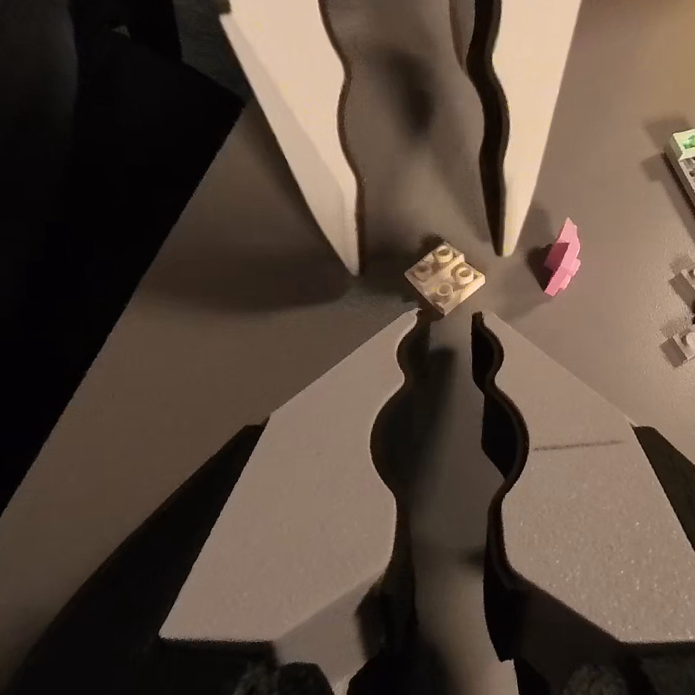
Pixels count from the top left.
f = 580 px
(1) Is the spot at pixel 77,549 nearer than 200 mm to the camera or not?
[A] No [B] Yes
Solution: B
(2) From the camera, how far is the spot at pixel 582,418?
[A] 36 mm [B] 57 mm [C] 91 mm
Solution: C
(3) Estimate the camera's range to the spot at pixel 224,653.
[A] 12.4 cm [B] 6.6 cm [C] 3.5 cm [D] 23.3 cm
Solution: B
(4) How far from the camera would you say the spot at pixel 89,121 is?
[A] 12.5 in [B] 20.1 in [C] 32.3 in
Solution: A
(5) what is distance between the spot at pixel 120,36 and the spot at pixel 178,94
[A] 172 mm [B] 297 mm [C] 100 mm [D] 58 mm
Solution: D
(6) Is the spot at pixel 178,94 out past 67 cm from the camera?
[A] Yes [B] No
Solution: B
